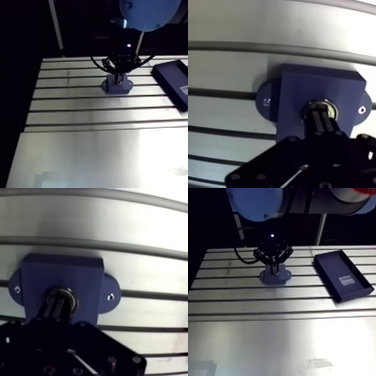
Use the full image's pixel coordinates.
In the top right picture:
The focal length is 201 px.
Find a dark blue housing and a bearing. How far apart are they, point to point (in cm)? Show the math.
Dark blue housing: pixel (295, 91), depth ≈ 16.9 cm
Bearing: pixel (330, 106), depth ≈ 17.2 cm
Difference across the image ≈ 3.3 cm
Depth difference = 17.2 - 16.9 = 0.3 cm
Straight-line distance = √(difference across the image² + depth difference²) = √(3.3² + 0.3²) = 3.3 cm
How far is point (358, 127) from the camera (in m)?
0.217
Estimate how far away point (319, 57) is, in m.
0.183
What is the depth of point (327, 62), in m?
0.182
